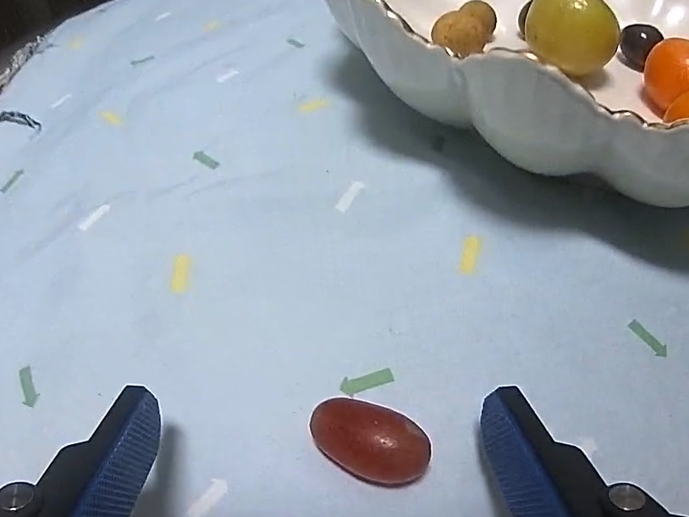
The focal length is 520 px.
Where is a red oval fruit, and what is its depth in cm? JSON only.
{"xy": [371, 441], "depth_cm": 11.3}
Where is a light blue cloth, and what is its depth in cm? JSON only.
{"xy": [242, 223], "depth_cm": 18.1}
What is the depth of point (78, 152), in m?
0.219
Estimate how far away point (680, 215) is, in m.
0.171
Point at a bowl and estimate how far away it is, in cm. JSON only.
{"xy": [538, 121], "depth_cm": 13.5}
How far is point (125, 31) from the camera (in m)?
0.313
